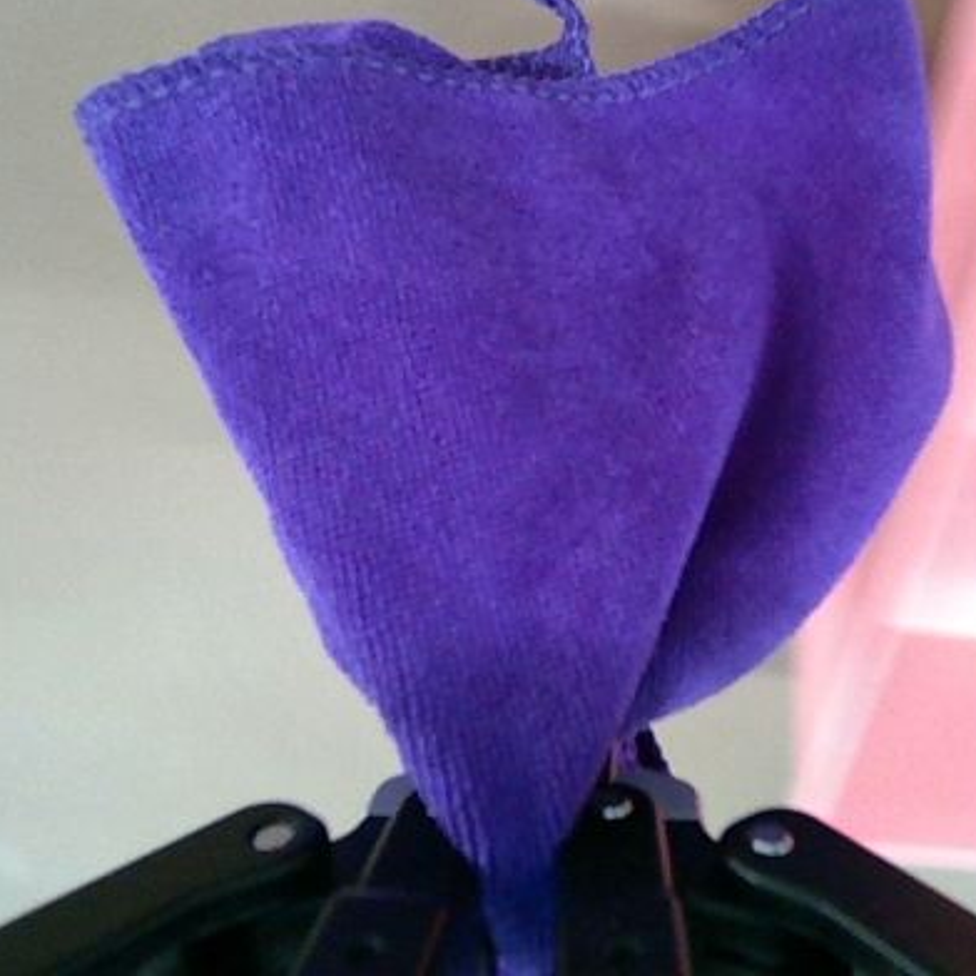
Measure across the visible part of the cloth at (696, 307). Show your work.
True span ≈ 10.1 cm
Opposite edges: (277, 537), (926, 182)
Apparent span = √((926 − 277)² + (537 − 182)²) = 740 px
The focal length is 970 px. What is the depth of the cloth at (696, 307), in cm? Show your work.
Distance from the camera = focal length × true span / apparent span = 970 × 10.1 / 740 = 13.2 cm
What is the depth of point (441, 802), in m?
0.112
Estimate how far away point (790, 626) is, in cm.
13.7
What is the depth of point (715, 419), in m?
0.127
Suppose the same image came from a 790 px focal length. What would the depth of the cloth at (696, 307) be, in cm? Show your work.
Distance from the camera = focal length × true span / apparent span = 790 × 10.1 / 740 = 10.8 cm
